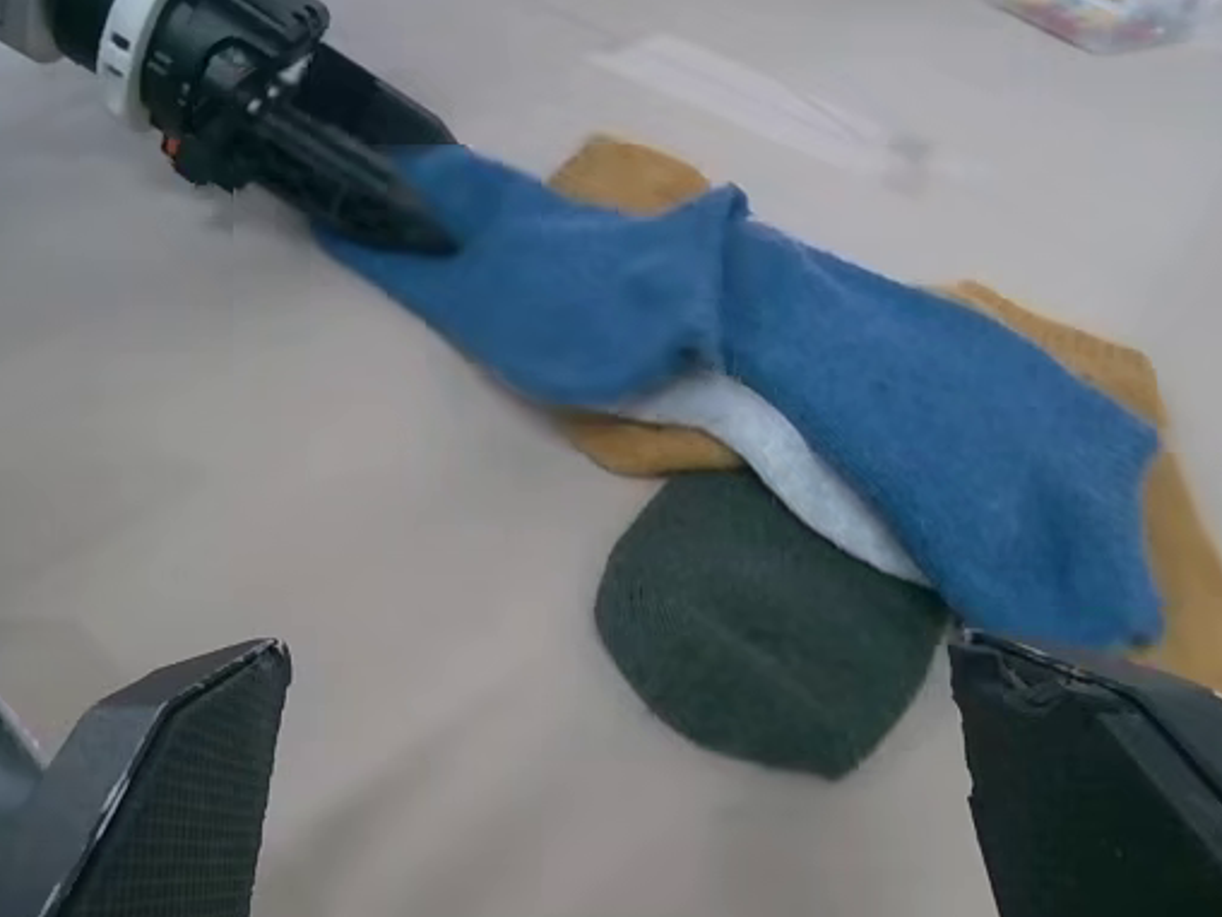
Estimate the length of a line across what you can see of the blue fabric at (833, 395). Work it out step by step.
Actual span ≈ 24.4 cm
Endpoints: (410, 178), (1144, 555)
Apparent span = sqrt((1144 - 410)^2 + (555 - 178)^2) = 825 px
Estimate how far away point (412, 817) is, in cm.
19.0
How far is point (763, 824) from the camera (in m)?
0.19
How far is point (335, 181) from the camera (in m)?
0.30
